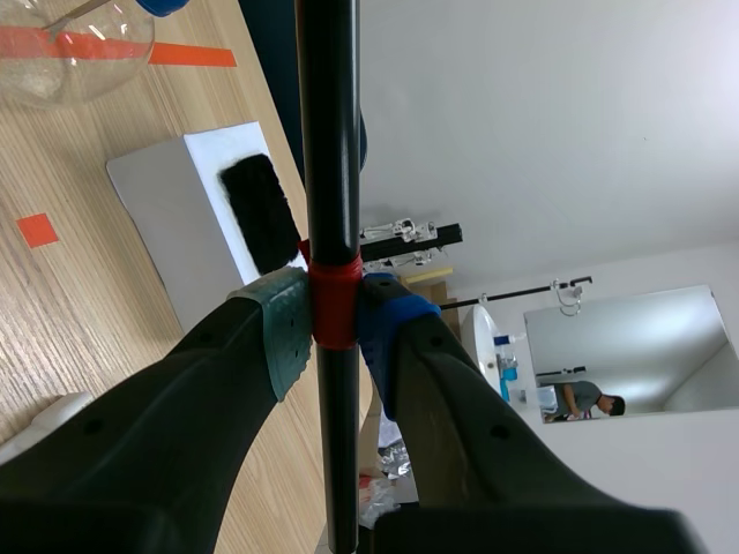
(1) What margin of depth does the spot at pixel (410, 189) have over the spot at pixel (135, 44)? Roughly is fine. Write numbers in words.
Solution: one hundred fifty-nine centimetres
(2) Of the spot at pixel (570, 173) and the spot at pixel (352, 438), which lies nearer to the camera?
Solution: the spot at pixel (352, 438)
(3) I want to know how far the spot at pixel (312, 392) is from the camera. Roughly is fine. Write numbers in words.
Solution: fifty-seven centimetres
